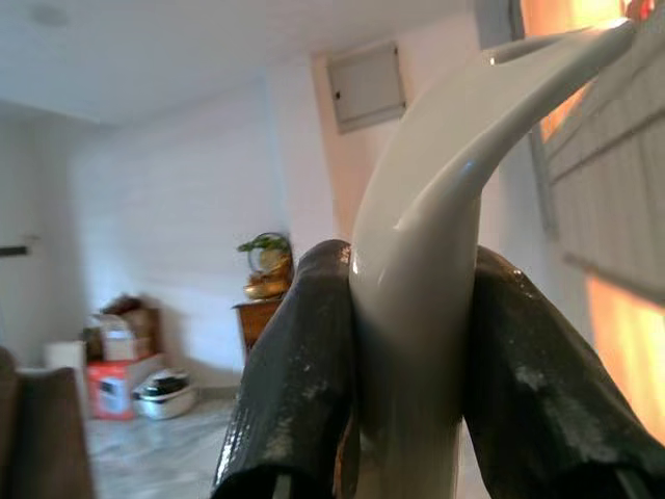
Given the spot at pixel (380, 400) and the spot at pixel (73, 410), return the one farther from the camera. The spot at pixel (73, 410)
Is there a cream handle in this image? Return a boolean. True
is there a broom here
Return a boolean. False
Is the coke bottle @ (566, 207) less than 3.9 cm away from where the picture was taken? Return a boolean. No coke bottle in this image
